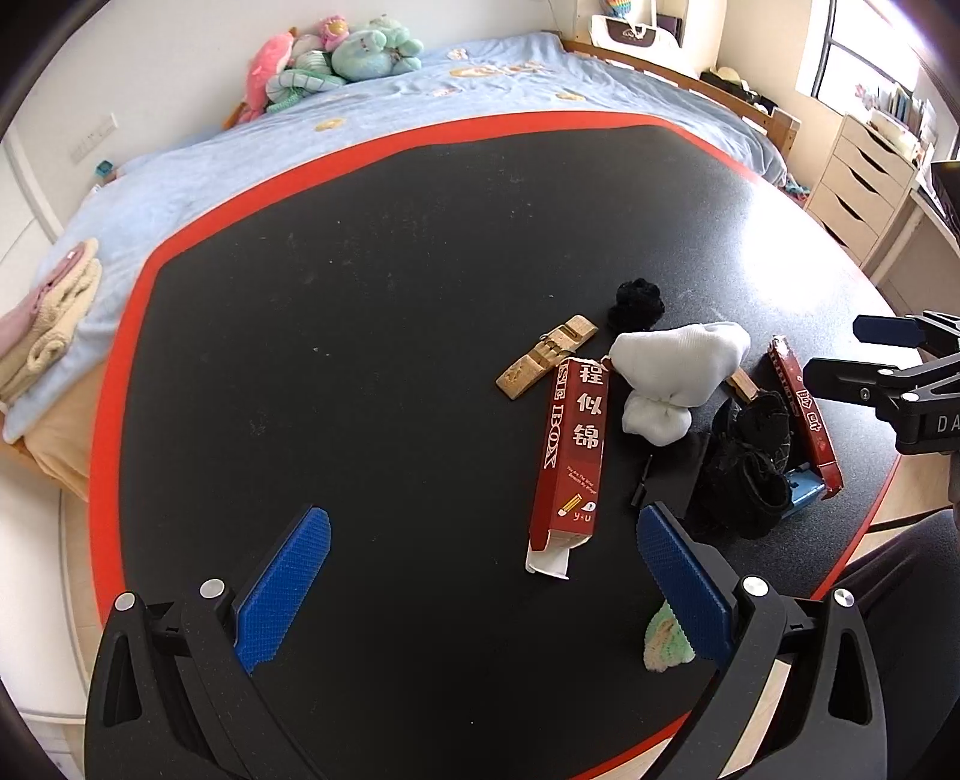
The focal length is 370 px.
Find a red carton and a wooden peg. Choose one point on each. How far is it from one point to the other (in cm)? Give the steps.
Red carton: pixel (568, 483), depth ≈ 13.0 cm
Wooden peg: pixel (568, 336), depth ≈ 17.0 cm
Difference in the image plane ≈ 6.1 cm
Depth difference = 17.0 - 13.0 = 4.0 cm
Straight-line distance = sqrt(difference in the image plane^2 + depth difference^2) = sqrt(6.1^2 + 4.0^2) = 7.3 cm
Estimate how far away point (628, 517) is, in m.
0.136
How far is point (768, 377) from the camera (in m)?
0.165
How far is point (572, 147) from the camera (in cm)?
29.3
